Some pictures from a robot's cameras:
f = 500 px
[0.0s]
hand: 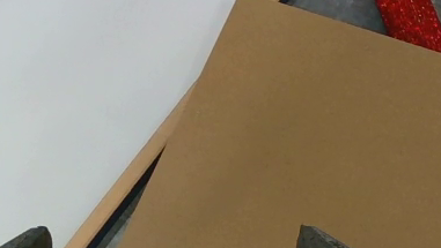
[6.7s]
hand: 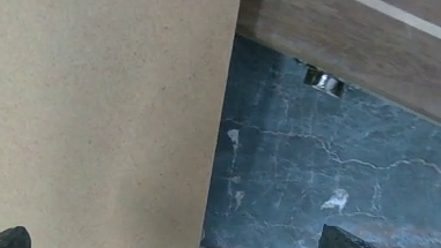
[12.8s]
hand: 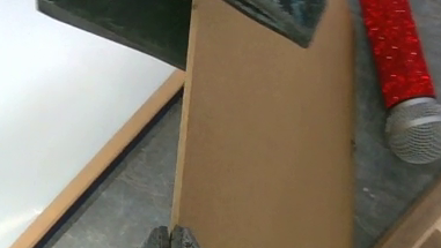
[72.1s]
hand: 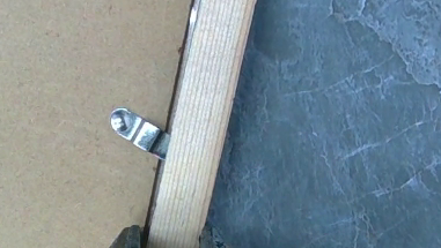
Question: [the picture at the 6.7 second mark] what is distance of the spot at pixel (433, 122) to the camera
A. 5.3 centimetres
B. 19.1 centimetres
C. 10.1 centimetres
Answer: B.

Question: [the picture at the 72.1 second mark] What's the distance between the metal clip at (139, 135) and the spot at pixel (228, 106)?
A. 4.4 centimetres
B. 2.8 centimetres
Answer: B.

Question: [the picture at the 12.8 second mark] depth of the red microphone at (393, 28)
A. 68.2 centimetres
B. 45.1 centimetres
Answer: B.

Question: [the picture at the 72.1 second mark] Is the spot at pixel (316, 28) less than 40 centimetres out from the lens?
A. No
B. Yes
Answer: B.

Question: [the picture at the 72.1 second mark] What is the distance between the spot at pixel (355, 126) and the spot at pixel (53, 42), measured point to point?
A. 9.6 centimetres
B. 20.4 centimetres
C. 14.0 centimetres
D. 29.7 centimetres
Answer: A.

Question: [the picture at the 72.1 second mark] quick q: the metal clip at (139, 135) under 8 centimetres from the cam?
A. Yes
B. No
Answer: B.

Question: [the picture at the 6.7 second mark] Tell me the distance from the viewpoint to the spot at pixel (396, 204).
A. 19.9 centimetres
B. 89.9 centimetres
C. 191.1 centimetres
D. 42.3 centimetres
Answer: A.

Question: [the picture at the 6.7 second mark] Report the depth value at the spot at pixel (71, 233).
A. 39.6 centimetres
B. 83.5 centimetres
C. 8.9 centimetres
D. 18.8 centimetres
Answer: D.

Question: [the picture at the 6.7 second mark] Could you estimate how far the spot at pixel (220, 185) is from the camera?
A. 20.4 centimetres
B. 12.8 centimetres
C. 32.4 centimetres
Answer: A.

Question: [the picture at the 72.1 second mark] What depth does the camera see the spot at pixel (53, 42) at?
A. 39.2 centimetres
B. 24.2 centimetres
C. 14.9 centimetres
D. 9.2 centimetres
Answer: C.

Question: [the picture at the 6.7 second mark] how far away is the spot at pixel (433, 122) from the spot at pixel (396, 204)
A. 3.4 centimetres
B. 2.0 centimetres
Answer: A.

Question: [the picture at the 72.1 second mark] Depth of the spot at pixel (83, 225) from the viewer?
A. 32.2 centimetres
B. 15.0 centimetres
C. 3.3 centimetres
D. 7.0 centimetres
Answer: B.

